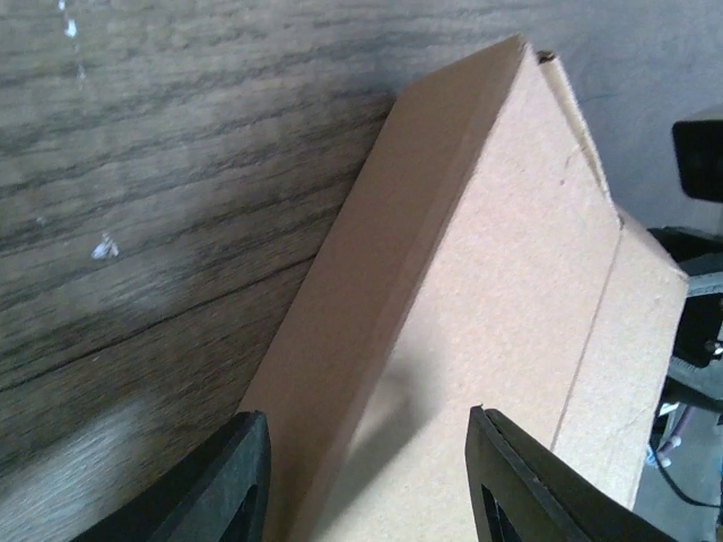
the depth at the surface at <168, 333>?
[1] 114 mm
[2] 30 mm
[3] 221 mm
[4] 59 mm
[1]
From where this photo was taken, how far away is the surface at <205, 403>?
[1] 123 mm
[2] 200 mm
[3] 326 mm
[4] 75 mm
[1]
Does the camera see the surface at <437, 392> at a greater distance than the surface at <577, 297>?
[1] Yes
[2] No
[2]
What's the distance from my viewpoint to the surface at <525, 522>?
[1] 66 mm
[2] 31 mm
[1]
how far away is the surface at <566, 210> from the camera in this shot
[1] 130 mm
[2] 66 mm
[1]
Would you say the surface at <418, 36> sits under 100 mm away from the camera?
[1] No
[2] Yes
[1]
